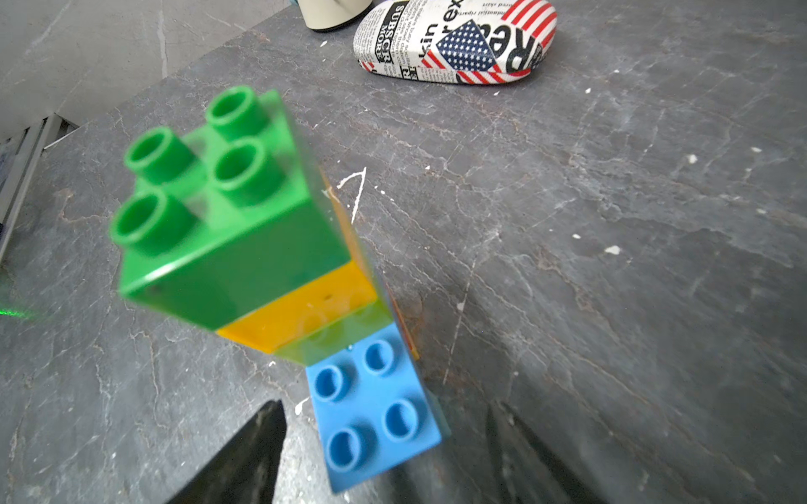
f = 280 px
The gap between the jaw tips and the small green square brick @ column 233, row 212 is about 3.1 in.
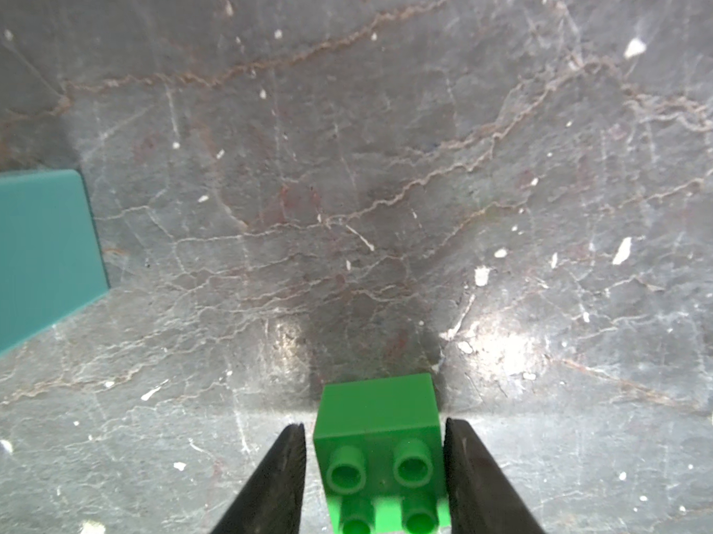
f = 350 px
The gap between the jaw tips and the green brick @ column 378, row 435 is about 0.6 in.
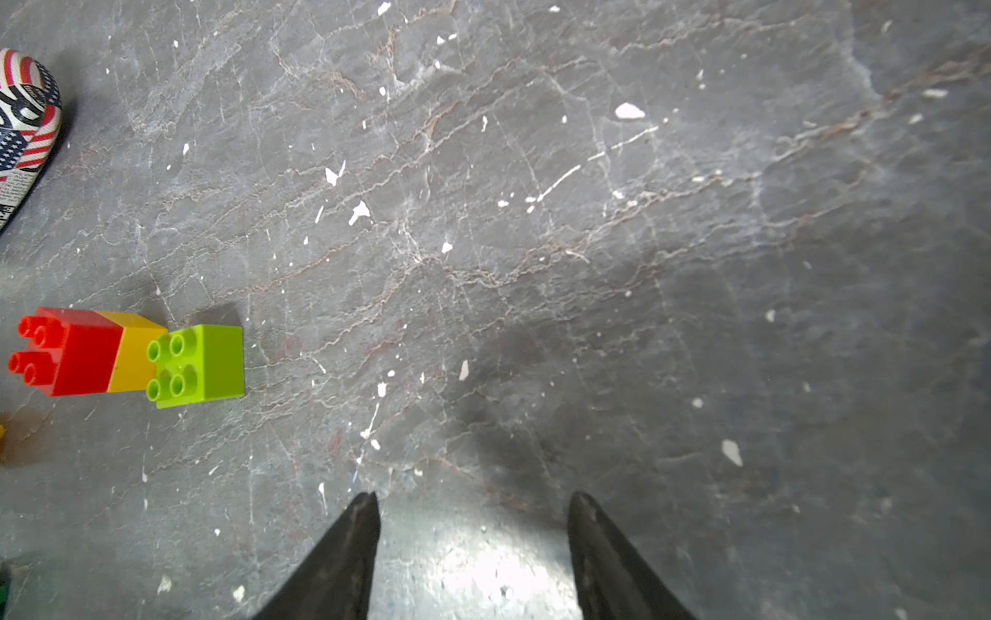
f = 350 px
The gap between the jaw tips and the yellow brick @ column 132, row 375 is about 7.8 in.
